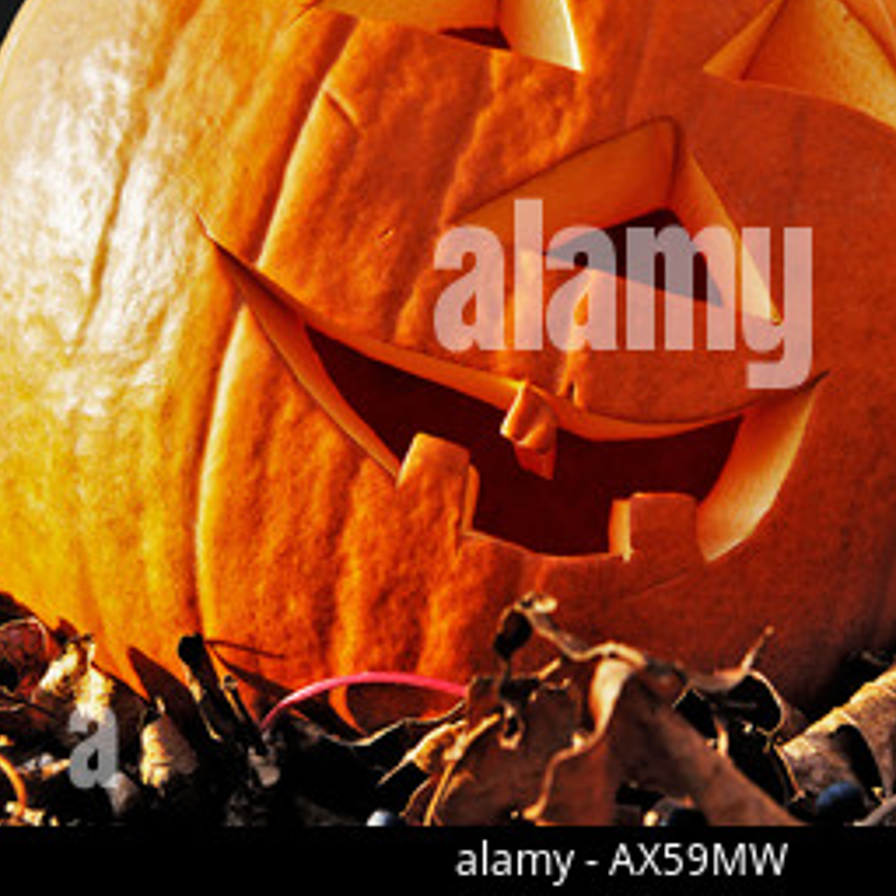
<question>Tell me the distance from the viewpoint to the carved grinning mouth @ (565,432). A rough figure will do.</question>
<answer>About 0.52 meters</answer>
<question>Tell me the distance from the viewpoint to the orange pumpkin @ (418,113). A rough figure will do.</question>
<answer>About 0.51 meters</answer>
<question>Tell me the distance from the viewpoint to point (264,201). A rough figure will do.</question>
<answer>About 0.51 meters</answer>
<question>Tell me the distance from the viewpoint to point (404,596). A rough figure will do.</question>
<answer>About 0.50 meters</answer>
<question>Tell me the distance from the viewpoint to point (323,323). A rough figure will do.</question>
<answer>About 0.50 meters</answer>
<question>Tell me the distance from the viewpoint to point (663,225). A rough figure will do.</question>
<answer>About 0.53 meters</answer>
